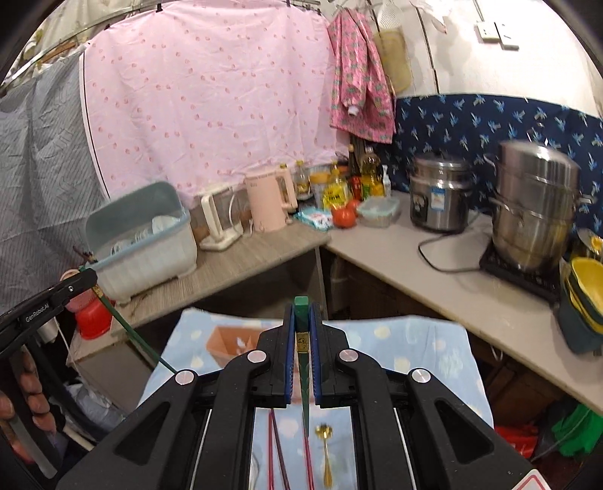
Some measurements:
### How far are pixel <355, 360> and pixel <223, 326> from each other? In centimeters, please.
Around 36.1 centimeters, point to point.

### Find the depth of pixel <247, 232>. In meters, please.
Around 0.949 meters.

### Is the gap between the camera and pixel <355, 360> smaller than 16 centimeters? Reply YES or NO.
YES

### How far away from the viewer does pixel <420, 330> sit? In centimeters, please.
Somewhere near 43.4 centimeters.

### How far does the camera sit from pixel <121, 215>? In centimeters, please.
66.8 centimeters or so.

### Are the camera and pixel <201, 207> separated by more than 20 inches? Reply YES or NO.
YES

